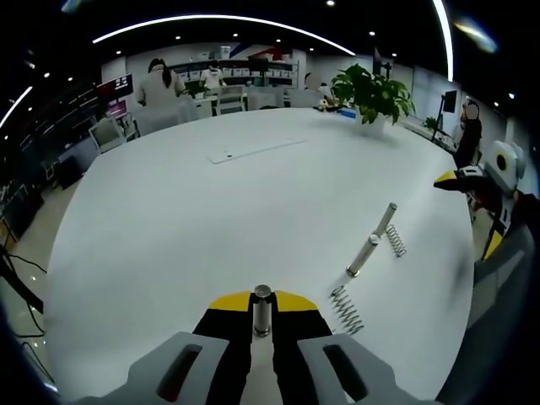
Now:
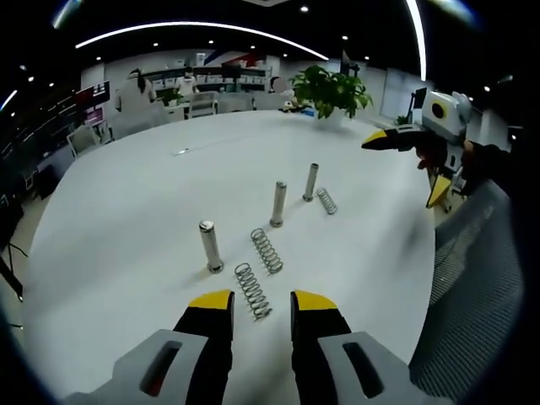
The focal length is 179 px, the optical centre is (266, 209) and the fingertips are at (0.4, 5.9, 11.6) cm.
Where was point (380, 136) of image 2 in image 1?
[451, 177]
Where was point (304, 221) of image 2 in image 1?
[377, 267]
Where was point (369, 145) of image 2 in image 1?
[440, 182]
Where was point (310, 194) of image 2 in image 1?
[381, 233]
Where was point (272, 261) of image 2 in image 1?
[354, 320]
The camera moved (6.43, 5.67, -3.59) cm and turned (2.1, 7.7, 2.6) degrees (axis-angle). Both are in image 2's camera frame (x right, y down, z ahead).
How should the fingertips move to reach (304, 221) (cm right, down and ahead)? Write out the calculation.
Same point in image 1: (377, 267)
Lens distortion: too large to triangulate
Estimated depth ≈ 23.1 cm
Right of the camera = (x - centre x) × depth / focal length = (304 - 266) × 23.1 / 179 = 4.9 cm
Down from the camera = (y - centre y) × depth / focal length = (221 - 209) × 23.1 / 179 = 1.5 cm
From the fingertips = (right, down, depth) - fingertips = (4.9, 1.5, 23.1) - (0.4, 5.9, 11.6) = (4.5, -4.4, 11.5) cm
Is that point where the fingertips would close? no
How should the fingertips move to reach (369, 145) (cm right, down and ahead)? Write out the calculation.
Same point in image 1: (440, 182)
Lens distortion: noticeable, but triangulation still works here
With the camera's turn undone = (440, 182) rotated by (-2.1, -7.7, -2.6) degrees = (397, 185)
Parallax in y = 185 - 145 = 40 px
Pixels from centre = 185 - 209 = -24 px
Depth = (focal length × move down - pixels from centre × move ahead) / parallax = (179 × 5.67 - (-24) × (-3.59)) / 40 = (1014.93 - 86.16) / 40 = 928.77 / 40 = 23.2 cm
Right of the camera ≈ 16.1 cm
Down from the camera ≈ -10.0 cm
From the fingertips = (right, down, depth) - fingertips = (16.1, -10.0, 23.2) - (0.4, 5.9, 11.6) = (15.7, -15.9, 11.6) cm
Is that point where the fingertips would close? no
